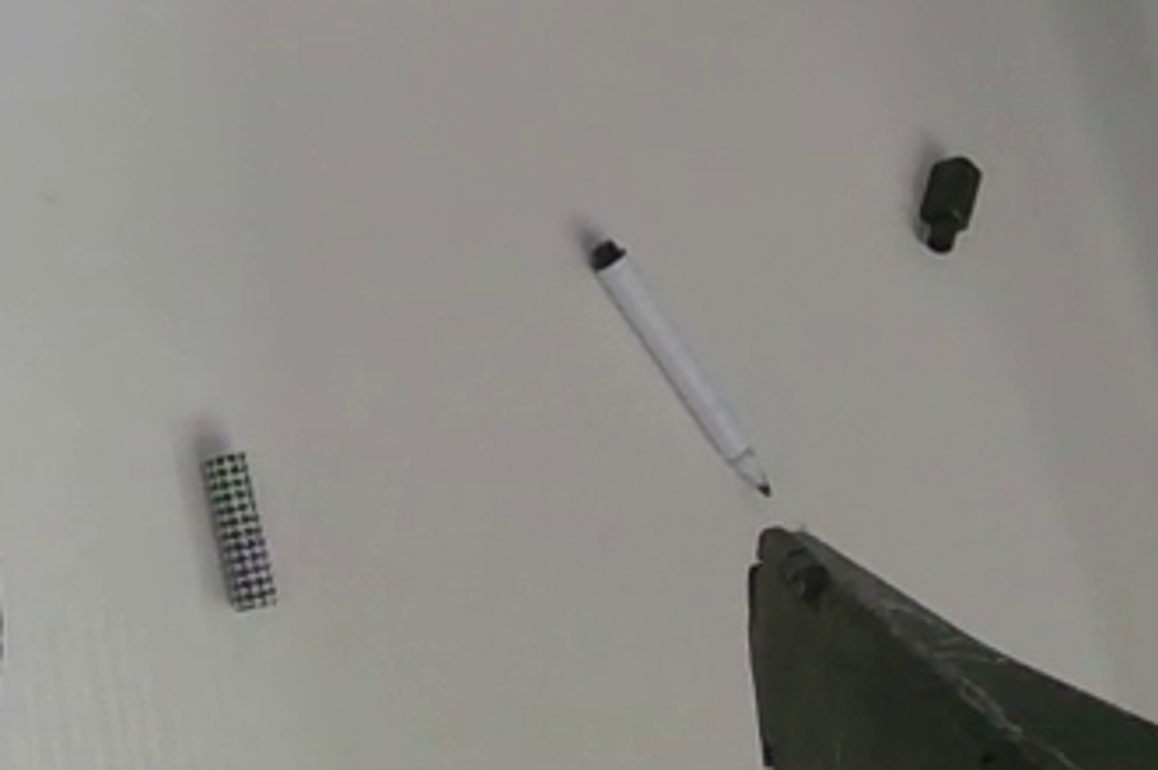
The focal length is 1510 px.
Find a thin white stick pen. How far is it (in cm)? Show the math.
Position in the image: (613, 267)
Edges: (596, 245), (769, 496)
Span in the image = sqrt((769 - 596)**2 + (496 - 245)**2) = 305 px
Real span ~ 8.9 cm
Distance from the camera = focal length * real span / span in the image = 1510 * 8.9 / 305 = 44.1 cm
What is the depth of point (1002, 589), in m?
0.484
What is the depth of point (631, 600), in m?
0.400
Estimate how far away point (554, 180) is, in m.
0.412
